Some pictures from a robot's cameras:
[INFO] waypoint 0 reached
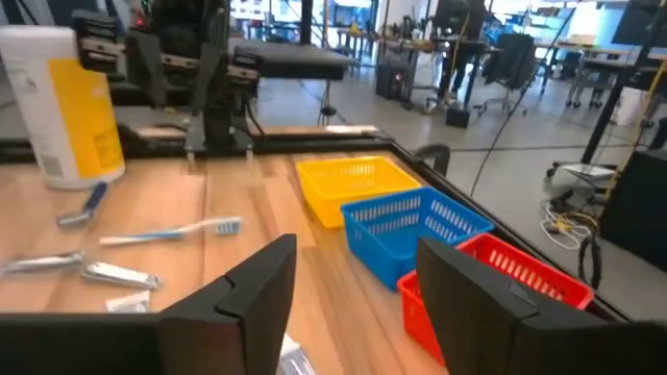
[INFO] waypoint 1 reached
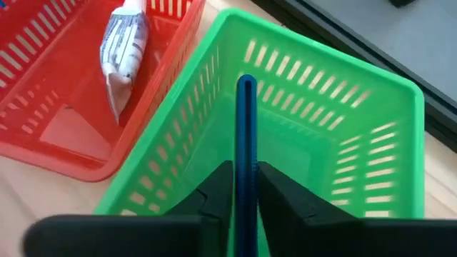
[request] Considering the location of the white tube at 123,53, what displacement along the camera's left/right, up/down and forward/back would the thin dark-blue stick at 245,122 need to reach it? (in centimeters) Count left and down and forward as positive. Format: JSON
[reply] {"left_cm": 7.1, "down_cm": -4.3, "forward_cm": 3.0}
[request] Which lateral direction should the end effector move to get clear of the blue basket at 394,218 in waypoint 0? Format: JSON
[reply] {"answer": "left"}
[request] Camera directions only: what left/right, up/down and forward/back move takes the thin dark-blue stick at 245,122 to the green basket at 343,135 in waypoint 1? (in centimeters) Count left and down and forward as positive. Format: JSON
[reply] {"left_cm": -6.5, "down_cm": 0.7, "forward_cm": 3.8}
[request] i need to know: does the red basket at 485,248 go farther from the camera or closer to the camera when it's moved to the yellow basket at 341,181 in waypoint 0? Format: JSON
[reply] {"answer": "farther"}
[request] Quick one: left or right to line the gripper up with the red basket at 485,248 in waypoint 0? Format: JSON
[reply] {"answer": "right"}
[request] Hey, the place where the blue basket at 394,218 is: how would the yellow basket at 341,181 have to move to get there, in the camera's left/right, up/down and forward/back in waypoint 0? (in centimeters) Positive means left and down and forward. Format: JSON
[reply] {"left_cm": -7.0, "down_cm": 5.2, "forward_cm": -8.8}
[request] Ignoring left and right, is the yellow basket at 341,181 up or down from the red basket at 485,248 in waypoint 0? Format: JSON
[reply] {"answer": "up"}
